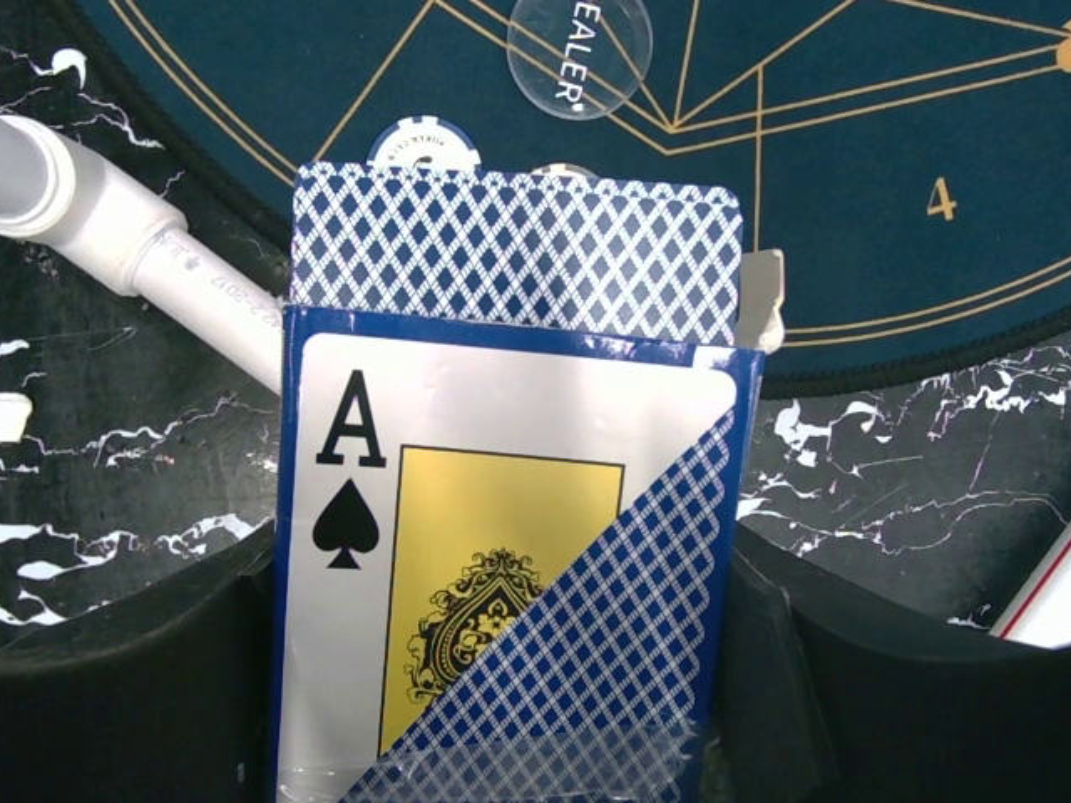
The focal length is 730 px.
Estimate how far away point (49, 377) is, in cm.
25.4
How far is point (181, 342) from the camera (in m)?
0.256
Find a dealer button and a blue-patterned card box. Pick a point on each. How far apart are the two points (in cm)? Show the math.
Dealer button: pixel (579, 51), depth ≈ 25.0 cm
Blue-patterned card box: pixel (512, 502), depth ≈ 10.1 cm
Offset across the image ≈ 13.9 cm
Depth offset = 25.0 − 10.1 = 14.9 cm
Straight-line distance = √(offset across the image² + depth offset²) = √(13.9² + 14.9²) = 20.4 cm
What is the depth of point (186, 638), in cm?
7.5
